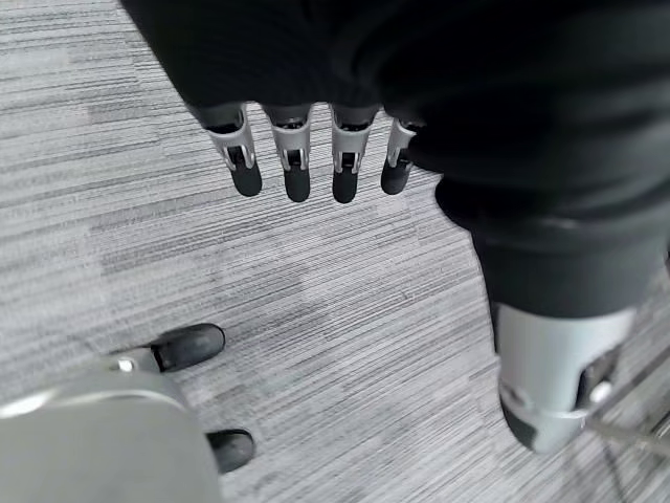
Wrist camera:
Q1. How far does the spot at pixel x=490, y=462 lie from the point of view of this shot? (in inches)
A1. 31.0 in

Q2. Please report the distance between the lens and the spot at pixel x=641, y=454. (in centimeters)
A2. 99.1 cm

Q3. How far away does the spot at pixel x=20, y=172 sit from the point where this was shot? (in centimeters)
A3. 51.8 cm

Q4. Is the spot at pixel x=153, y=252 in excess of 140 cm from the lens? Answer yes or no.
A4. no

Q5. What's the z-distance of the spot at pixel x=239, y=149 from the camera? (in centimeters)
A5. 14.4 cm

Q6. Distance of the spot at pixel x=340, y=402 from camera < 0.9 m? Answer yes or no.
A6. yes

